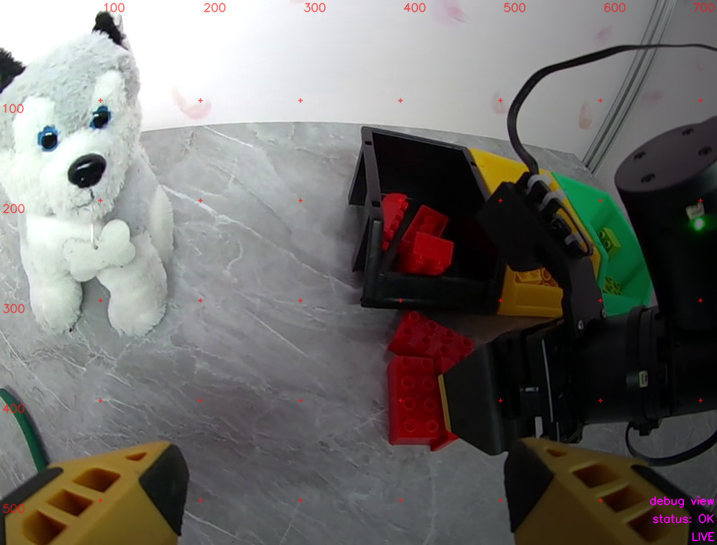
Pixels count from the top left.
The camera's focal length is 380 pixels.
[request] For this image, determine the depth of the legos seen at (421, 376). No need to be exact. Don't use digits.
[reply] Twenty-seven centimetres.
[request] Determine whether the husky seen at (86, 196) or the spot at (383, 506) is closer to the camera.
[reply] The husky seen at (86, 196).
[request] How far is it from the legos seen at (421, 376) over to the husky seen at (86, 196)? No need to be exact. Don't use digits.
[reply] Twenty-five centimetres.
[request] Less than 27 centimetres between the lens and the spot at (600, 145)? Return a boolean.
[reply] False
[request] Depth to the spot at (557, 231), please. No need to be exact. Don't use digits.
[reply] Seventeen centimetres.
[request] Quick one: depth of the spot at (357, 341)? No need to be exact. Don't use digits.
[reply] Thirty centimetres.
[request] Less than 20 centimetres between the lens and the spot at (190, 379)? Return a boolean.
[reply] False
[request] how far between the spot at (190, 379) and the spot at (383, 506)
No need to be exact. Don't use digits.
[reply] Sixteen centimetres.
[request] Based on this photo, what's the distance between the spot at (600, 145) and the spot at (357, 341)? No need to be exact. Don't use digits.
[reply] Seventy-two centimetres.
